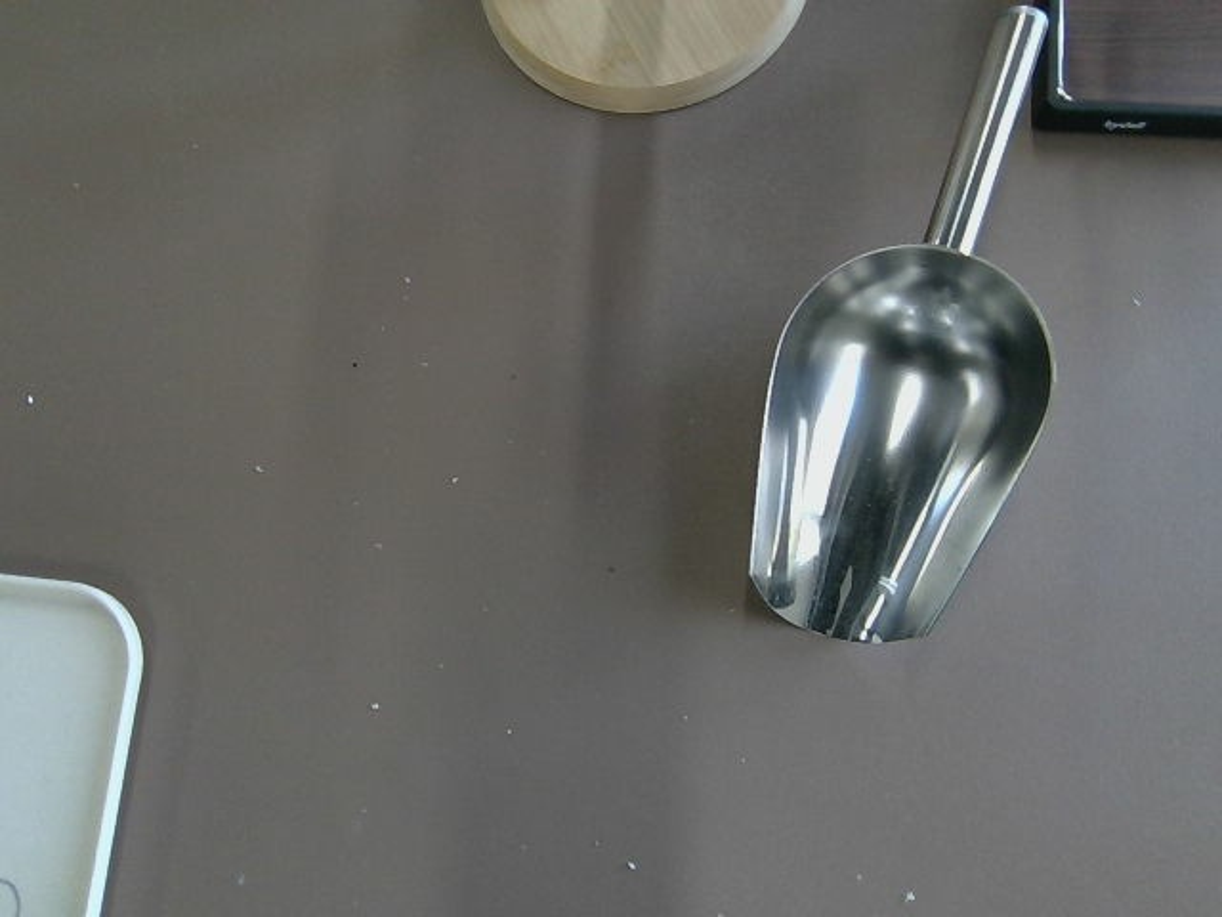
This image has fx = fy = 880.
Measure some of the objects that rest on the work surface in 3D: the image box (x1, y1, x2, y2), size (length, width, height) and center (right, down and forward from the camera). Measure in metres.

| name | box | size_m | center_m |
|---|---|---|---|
| metal scoop | [750, 8, 1054, 642] | [0.226, 0.093, 0.057] | [0.119, -0.043, 0.329] |

